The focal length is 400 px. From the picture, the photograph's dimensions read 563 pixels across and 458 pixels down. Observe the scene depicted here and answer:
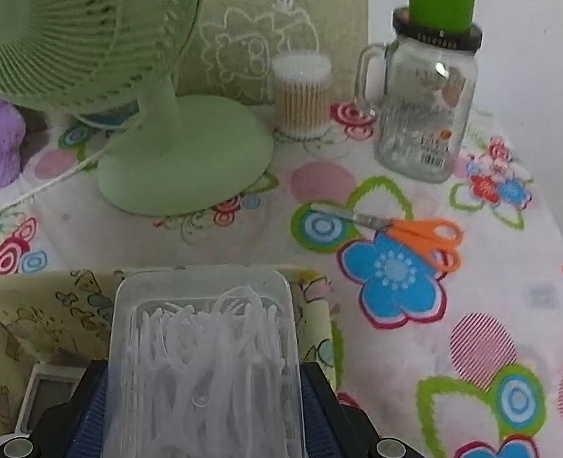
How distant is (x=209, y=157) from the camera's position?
34.9 centimetres

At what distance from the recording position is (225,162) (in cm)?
34.8

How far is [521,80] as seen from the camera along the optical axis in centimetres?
41.6

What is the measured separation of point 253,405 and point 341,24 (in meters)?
0.39

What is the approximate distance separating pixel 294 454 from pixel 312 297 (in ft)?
0.23

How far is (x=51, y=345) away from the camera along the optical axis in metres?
0.20

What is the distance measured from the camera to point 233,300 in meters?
0.12

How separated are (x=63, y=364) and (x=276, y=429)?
17.1cm

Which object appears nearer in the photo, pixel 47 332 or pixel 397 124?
pixel 47 332

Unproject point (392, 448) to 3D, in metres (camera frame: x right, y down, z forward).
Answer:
(0.026, 0.046, 0.075)

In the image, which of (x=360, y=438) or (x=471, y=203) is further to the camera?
(x=471, y=203)

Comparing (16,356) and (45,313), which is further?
(16,356)

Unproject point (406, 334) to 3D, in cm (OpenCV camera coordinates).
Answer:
(8.5, 6.6, 24.9)

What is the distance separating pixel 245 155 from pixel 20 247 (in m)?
0.23

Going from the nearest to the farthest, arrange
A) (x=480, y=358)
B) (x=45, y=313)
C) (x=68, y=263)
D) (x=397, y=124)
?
1. (x=45, y=313)
2. (x=480, y=358)
3. (x=68, y=263)
4. (x=397, y=124)

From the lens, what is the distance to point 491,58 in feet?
1.31

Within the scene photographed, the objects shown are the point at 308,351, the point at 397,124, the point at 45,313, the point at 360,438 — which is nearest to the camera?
the point at 360,438

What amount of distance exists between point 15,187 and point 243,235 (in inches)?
10.84

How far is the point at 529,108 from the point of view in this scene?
1.452ft

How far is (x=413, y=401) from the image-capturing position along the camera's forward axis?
0.22m

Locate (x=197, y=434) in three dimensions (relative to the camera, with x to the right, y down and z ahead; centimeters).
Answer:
(-2.2, 5.8, 10.1)

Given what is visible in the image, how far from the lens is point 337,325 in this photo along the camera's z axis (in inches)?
10.06

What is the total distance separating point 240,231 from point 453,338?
0.585ft
